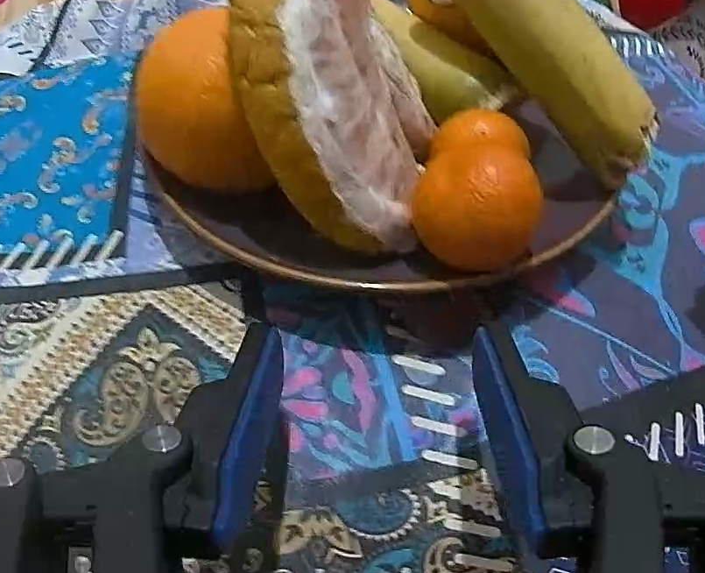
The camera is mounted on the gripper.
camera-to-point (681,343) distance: 16.1 centimetres
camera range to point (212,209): 16.7 centimetres
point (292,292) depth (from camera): 16.9 centimetres
